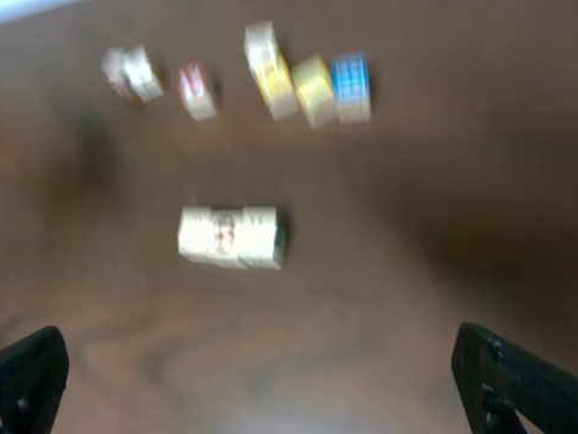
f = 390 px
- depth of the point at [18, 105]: 56.5 centimetres
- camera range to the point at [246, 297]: 33.7 centimetres
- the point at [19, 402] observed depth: 7.6 centimetres
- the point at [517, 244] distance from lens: 29.7 centimetres
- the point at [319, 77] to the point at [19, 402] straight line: 34.8 centimetres
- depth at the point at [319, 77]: 36.9 centimetres
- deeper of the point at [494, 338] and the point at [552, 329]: The point at [552, 329]
